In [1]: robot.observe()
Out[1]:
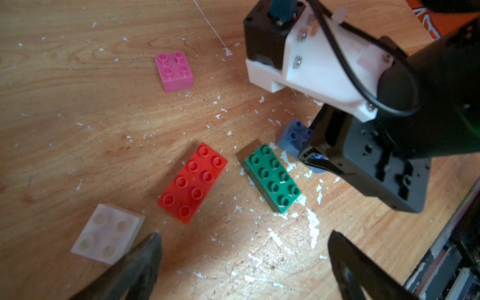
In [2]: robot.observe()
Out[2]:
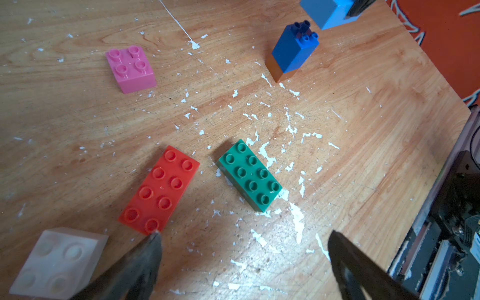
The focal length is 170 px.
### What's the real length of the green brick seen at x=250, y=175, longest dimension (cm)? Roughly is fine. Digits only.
6

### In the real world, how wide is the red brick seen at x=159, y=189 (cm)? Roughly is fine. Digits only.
3

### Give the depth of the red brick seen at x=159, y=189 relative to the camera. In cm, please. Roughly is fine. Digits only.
14

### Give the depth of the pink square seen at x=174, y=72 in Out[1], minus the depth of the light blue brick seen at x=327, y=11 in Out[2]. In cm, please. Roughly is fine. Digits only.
4

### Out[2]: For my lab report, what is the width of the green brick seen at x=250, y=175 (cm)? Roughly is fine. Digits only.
3

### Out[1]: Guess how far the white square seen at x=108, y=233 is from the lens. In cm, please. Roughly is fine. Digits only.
12

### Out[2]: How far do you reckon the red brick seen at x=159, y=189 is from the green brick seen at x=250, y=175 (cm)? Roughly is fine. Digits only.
8

